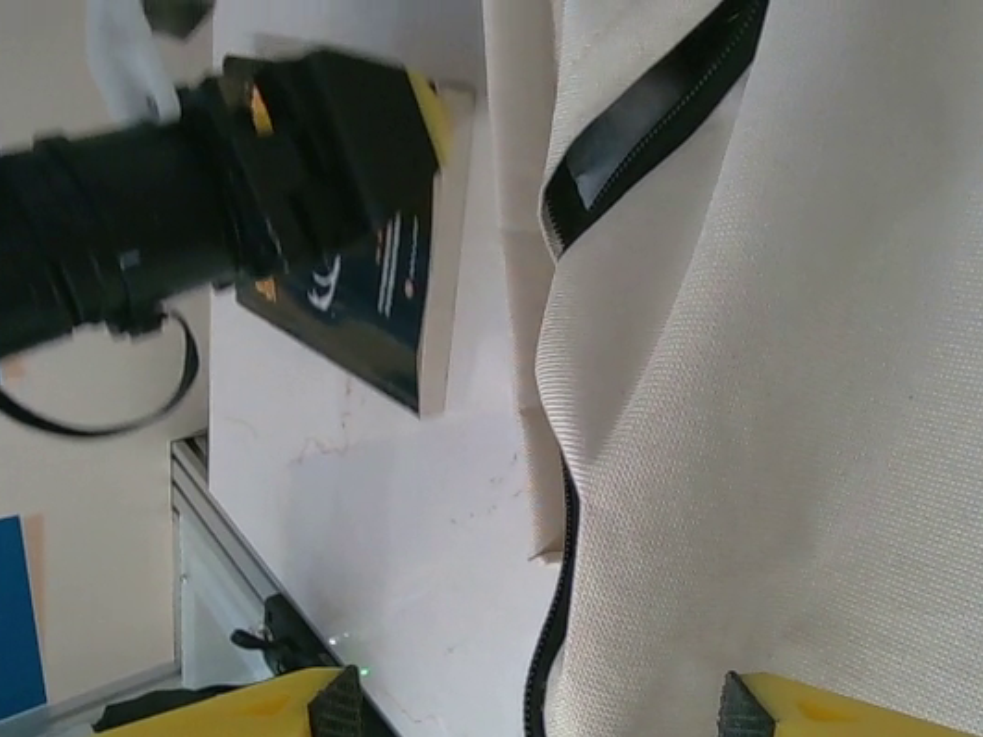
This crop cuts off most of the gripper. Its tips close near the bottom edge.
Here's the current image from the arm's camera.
**How far is the zipper @ (x=722, y=45) from the tool's pointing line, up or down, in the wrist camera image?**
Nudge it 8.0 cm up.

**How distant is the book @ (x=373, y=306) from the gripper fingertips?**
29.3 cm.

**The zipper @ (x=722, y=45), left of the hand or right of it?**
Right!

**How much more must the gripper move forward for its fingers to be level with the zipper @ (x=722, y=45)?**
Close to 13.8 cm.

